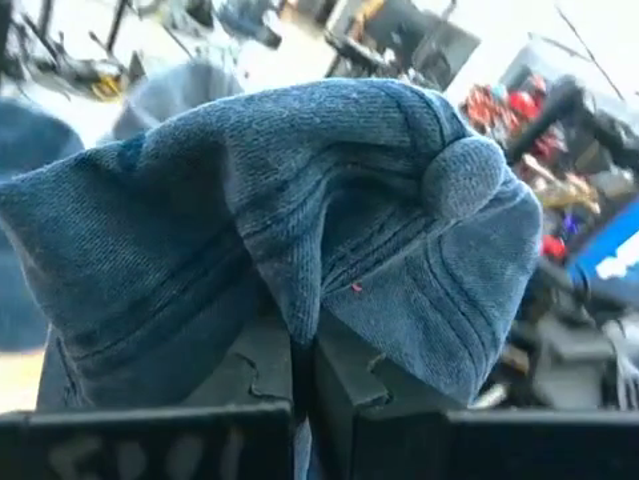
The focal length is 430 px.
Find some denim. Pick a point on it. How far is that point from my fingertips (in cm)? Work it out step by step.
Where the fingertips would meet: at (299, 320), depth ≈ 11.0 cm
Denim: at (318, 191), depth ≈ 9.6 cm
Forward = object depth - fingertip depth = 9.6 - 11.0 = -1.4 cm
Right of the fingertips ≈ 0.3 cm
Down from the fingertips ≈ -3.1 cm
Total distance = sqrt(forward^2 + right^2 + down^2) = sqrt((-1.4)^2 + 0.3^2 + (-3.1)^2) = 3.4 cm
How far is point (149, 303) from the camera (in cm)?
10.4
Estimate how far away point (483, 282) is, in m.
0.12
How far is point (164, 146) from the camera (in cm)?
9.5
